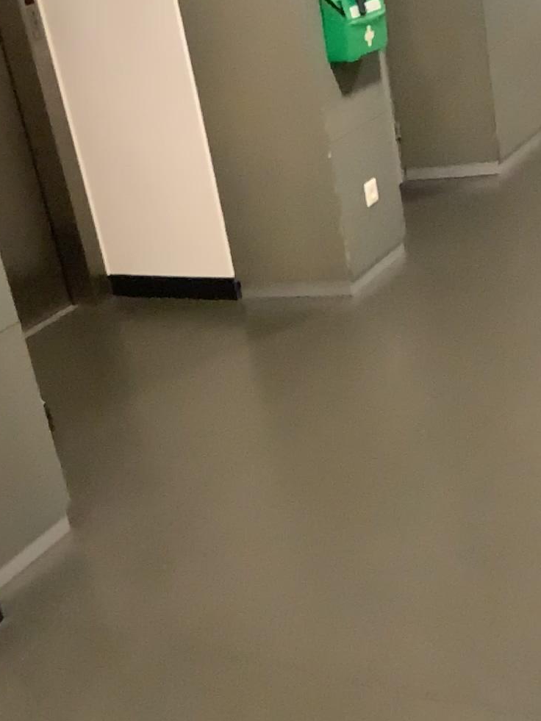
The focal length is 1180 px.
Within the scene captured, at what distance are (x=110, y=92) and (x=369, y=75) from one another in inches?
38.7

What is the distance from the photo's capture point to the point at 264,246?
4.43 m

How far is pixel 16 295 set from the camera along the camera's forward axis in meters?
4.69

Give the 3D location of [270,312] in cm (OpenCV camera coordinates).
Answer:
(0, -18, 437)

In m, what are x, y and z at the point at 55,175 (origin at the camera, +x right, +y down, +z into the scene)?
(-0.85, -0.73, 4.69)

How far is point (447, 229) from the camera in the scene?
491 cm

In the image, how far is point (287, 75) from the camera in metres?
4.11

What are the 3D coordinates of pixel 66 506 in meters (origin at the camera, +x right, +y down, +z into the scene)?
(-0.54, 0.39, 3.18)

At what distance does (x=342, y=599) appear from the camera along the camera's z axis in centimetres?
255

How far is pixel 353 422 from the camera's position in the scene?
3369mm

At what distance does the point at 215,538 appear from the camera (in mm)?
2905

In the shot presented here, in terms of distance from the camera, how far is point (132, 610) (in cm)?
267

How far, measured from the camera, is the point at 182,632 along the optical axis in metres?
2.55
